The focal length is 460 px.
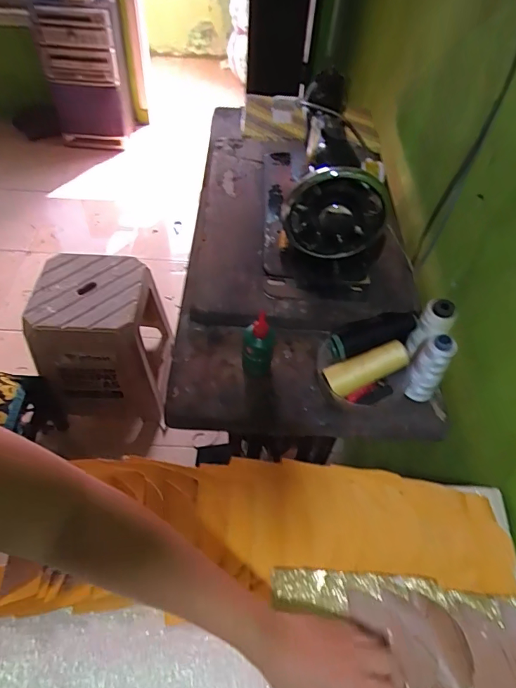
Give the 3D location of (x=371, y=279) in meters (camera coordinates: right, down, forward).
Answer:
(0.197, -0.111, 0.796)

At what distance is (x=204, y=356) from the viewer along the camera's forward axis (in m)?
0.681

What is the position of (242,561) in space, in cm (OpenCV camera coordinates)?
(-1.7, 23.7, 50.2)

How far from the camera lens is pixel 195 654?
0.455m

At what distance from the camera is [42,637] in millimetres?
454

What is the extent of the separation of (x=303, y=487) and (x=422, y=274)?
45.8 centimetres

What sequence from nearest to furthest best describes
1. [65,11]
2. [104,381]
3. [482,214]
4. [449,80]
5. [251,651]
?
1. [251,651]
2. [482,214]
3. [449,80]
4. [104,381]
5. [65,11]

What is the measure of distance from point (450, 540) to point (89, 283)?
105.0cm

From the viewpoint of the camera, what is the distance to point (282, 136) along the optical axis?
3.407ft

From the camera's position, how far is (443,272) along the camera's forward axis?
76.0 centimetres

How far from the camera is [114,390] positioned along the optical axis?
1.322 meters

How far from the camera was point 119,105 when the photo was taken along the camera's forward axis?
2.532 metres

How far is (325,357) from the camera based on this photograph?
0.647 m

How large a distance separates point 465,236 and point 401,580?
502 mm

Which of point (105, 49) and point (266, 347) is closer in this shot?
point (266, 347)

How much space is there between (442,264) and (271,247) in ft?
0.941

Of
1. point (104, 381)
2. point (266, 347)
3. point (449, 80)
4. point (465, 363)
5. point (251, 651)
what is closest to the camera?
point (251, 651)

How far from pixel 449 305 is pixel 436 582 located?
331mm

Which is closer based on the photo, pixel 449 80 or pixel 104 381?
pixel 449 80

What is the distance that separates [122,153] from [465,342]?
2.224 m

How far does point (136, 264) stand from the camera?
129.2cm

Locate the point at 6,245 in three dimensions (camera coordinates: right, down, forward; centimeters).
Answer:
(-103.0, -40.5, 188.2)

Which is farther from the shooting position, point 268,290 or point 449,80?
point 449,80
